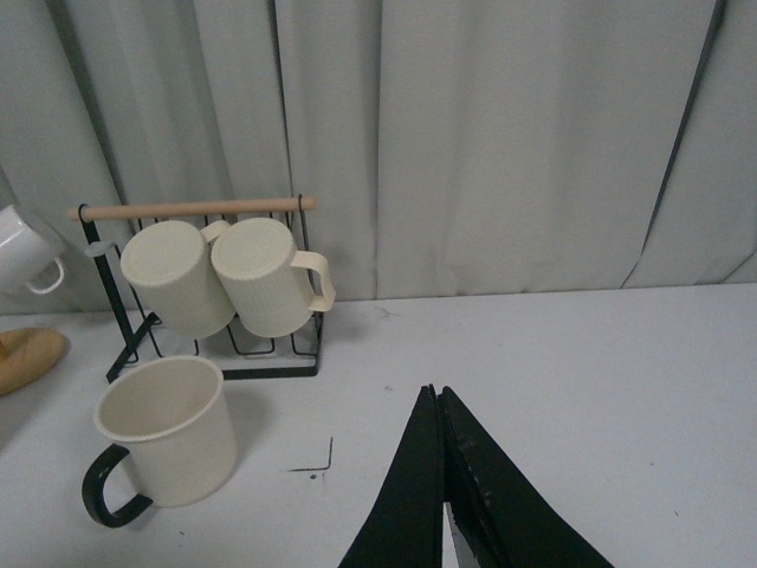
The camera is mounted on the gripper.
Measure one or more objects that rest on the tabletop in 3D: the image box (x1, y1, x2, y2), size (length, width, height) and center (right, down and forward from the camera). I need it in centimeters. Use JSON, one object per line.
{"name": "white mug black handle", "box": [82, 444, 153, 528], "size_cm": [3.8, 1.4, 8.0], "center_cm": [-18.9, 15.9, 33.9]}

